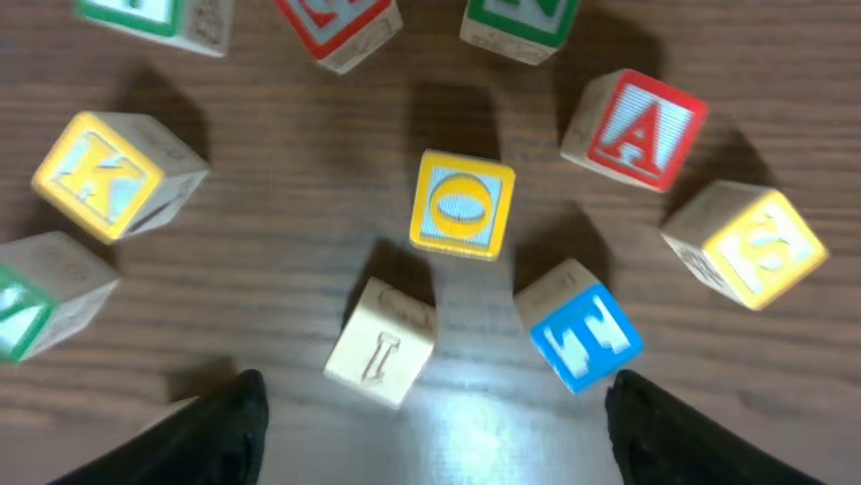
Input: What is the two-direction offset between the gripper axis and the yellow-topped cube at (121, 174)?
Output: 9.7 cm to the left, 3.2 cm up
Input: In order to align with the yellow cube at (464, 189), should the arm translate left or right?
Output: Right
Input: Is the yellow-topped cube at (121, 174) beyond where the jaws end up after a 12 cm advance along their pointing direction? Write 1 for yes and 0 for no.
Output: 0
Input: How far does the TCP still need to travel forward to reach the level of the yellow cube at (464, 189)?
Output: 5.9 cm
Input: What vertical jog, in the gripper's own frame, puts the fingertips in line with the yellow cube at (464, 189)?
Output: 2.7 cm up
